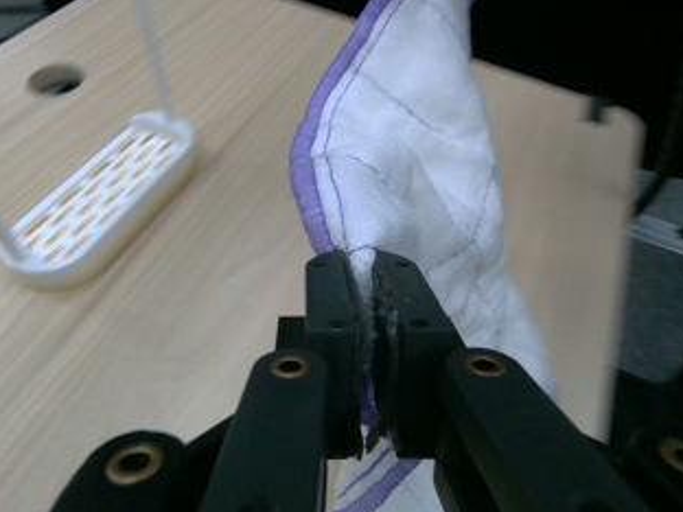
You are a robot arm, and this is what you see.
<question>For the hem at pixel column 314, row 156 and the spot at column 121, row 283, whose distance to the camera is larger?</question>
<answer>the spot at column 121, row 283</answer>
<question>How far away from the viewer does the spot at column 375, row 86 sit?</question>
<answer>approx. 7.6 inches</answer>
<question>Estimate the camera's range to the spot at column 616, row 147.</question>
<answer>approx. 17.7 inches</answer>
